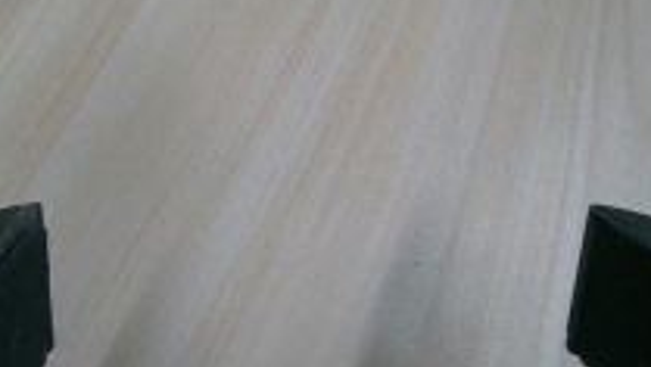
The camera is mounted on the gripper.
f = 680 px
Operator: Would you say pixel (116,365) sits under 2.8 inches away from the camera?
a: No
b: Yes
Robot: a
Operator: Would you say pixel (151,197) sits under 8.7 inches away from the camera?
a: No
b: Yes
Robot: b
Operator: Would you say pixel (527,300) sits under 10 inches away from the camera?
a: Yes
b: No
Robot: a
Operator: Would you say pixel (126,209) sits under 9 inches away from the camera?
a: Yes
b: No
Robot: a
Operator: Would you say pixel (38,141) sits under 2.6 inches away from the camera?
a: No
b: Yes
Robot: a
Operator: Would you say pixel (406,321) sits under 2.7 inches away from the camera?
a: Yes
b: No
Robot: b
